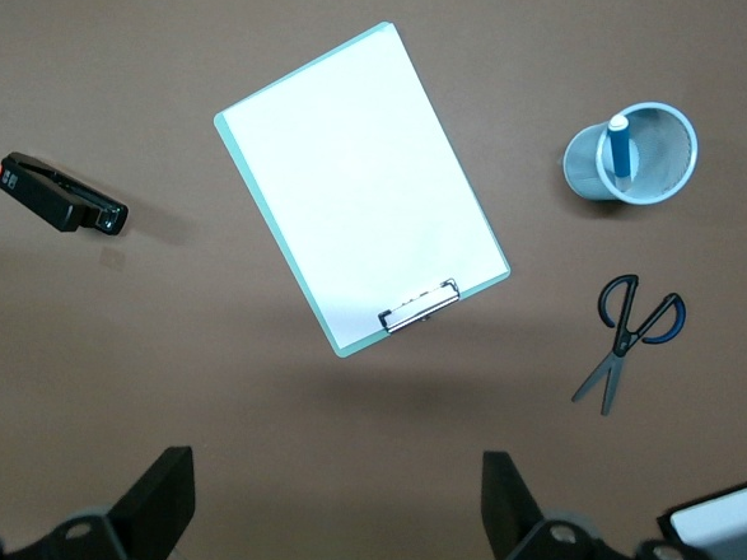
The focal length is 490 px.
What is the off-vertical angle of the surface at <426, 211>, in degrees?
90 deg

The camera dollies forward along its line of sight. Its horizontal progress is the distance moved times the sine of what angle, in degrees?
7 deg

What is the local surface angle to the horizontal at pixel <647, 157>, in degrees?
88 deg

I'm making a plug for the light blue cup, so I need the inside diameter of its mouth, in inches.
3 inches

